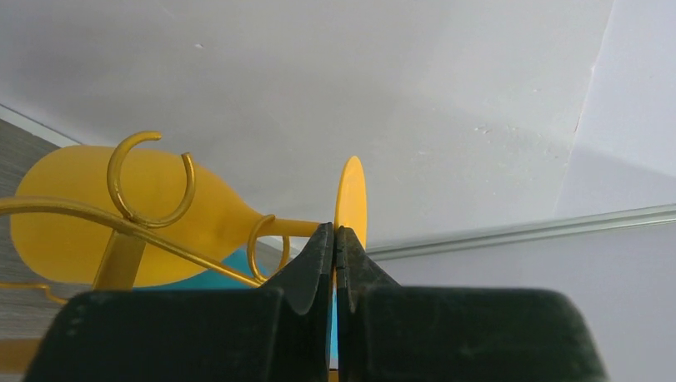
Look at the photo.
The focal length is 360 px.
<question>Report the depth value at the surface at [596, 129].
A) 38.4 inches
B) 4.4 inches
C) 9.1 inches
D) 18.7 inches</question>
<answer>D) 18.7 inches</answer>
<question>Under 0.61 inches from the camera, the surface at [462, 371]?
A) No
B) Yes</question>
<answer>A) No</answer>
<question>Which is at a greater distance from the camera, the surface at [573, 166] or the surface at [528, 83]?
A) the surface at [528, 83]
B) the surface at [573, 166]</question>
<answer>B) the surface at [573, 166]</answer>
<question>Which of these two is further from the camera: the surface at [268, 150], the surface at [44, 46]?
A) the surface at [44, 46]
B) the surface at [268, 150]</question>
<answer>B) the surface at [268, 150]</answer>
<question>What distance is the surface at [625, 18] from the camera at?
A) 19.7 inches
B) 12.6 inches</question>
<answer>B) 12.6 inches</answer>
<question>Can you measure the surface at [268, 150] to the surface at [573, 166]?
A) 18.6 inches
B) 9.1 inches</question>
<answer>A) 18.6 inches</answer>
